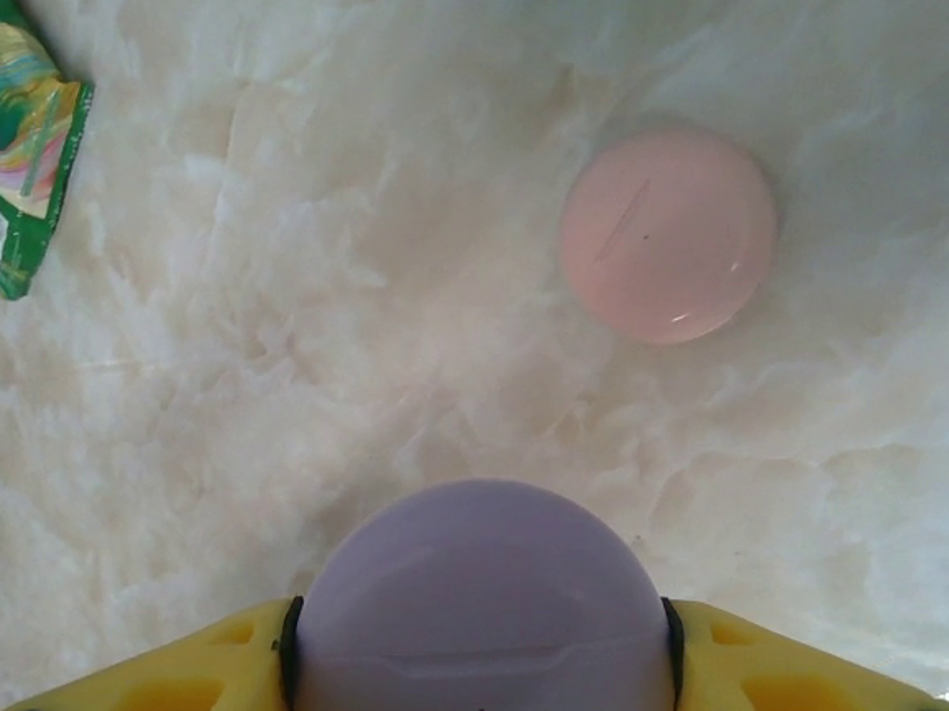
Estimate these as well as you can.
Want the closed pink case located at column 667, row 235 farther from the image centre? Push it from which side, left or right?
Left.
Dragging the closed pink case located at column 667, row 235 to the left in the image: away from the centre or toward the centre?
Toward the centre.
